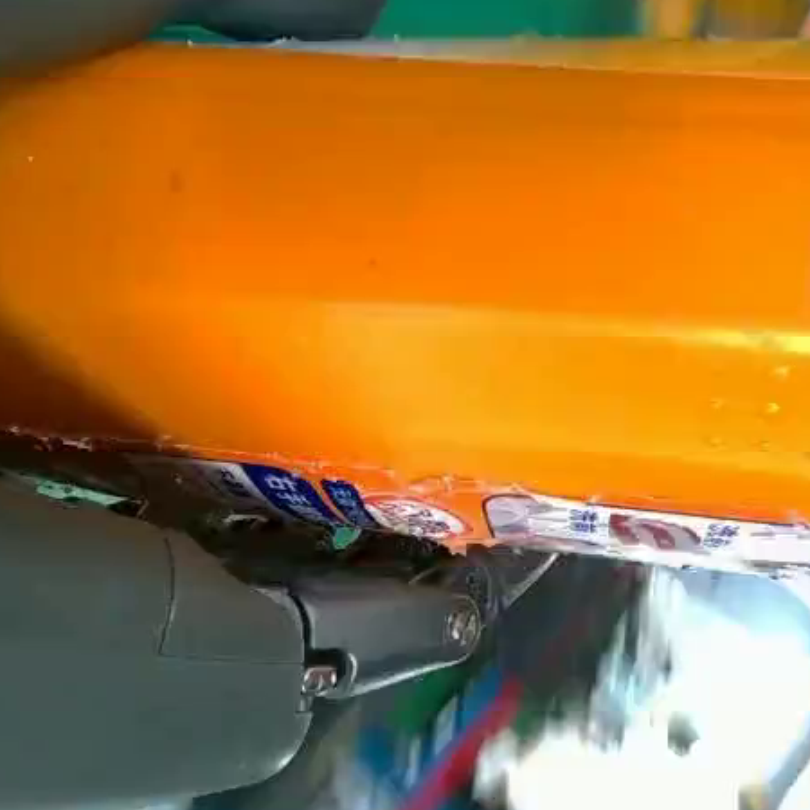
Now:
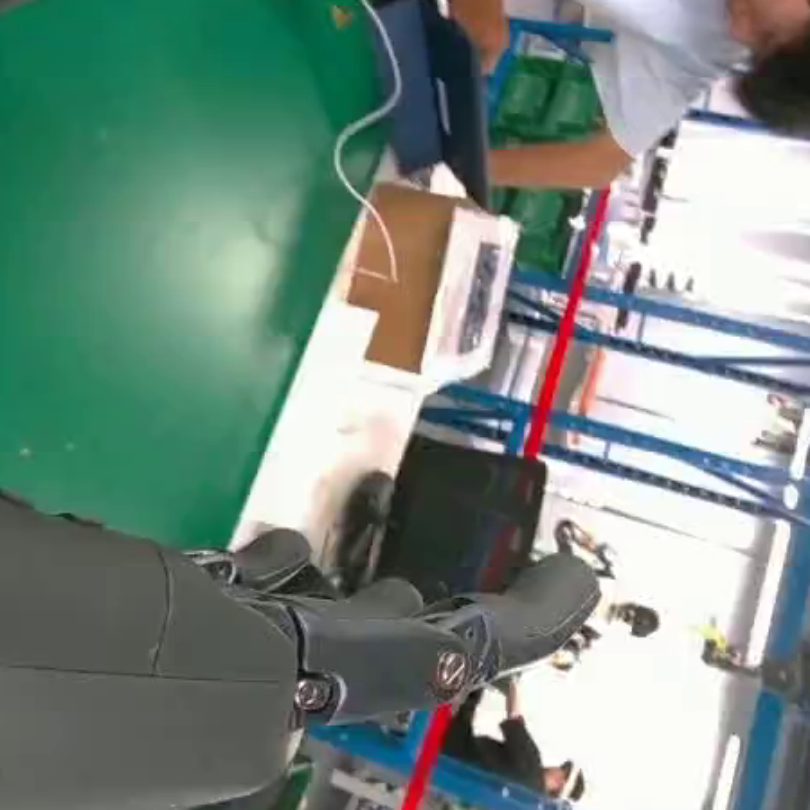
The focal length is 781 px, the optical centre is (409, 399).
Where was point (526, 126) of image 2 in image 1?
hidden
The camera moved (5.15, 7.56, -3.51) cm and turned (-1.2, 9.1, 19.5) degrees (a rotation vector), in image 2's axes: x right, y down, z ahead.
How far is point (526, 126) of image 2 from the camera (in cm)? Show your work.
Match in image 1: hidden, so can't triangulate
Estimated depth ≈ 309.0 cm
